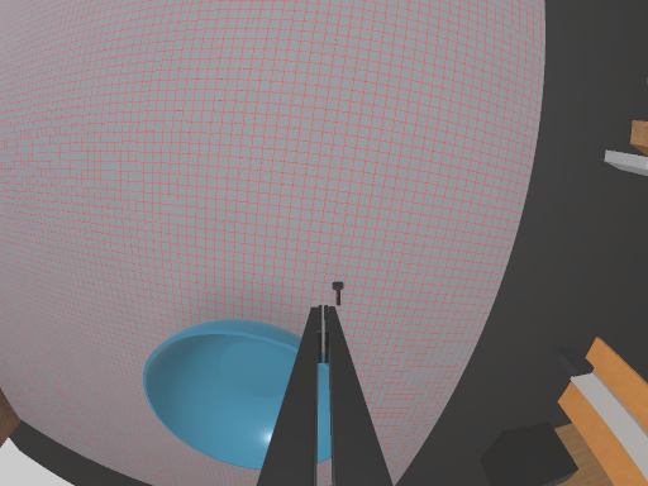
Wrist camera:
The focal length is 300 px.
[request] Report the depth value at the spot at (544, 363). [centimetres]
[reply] I'd say 134.4 centimetres.
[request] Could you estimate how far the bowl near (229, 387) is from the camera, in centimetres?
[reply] I'd say 28.2 centimetres.
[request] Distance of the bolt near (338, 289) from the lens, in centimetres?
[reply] 23.8 centimetres from the camera.
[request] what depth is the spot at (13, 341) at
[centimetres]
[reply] Approximately 28.7 centimetres.
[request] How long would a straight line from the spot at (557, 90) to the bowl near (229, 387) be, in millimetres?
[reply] Straight line: 1458 millimetres.
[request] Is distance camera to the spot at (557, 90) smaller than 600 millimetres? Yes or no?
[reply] No.
